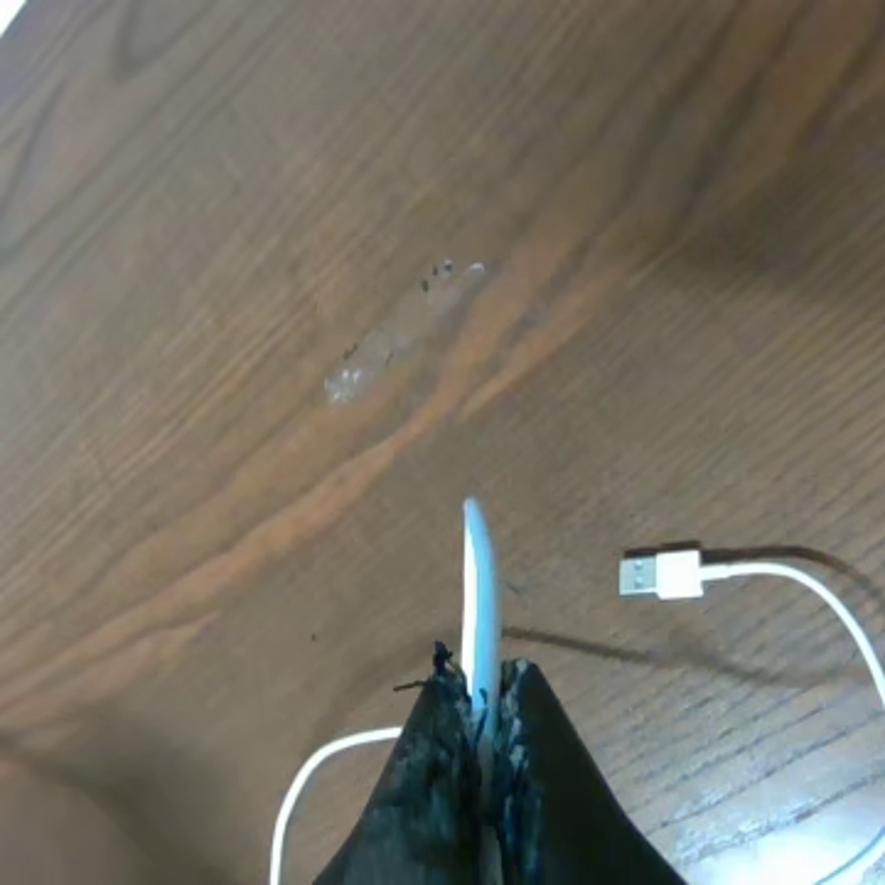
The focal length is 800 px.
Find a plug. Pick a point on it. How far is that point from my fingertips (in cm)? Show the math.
Where the fingertips would meet: at (463, 732), depth ≈ 9.5 cm
Plug: at (660, 574), depth ≈ 25.5 cm
Ahead = object depth − fingertip depth = 25.5 − 9.5 = 16.0 cm
Right of the fingertips ≈ 6.3 cm
Down from the fingertips ≈ 0.8 cm
Straight-line distance = √(ahead² + right² + down²) = √(16.0² + 6.3² + 0.8²) = 17.2 cm
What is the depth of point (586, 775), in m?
0.069
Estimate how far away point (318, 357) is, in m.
0.323
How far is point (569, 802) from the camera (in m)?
0.066
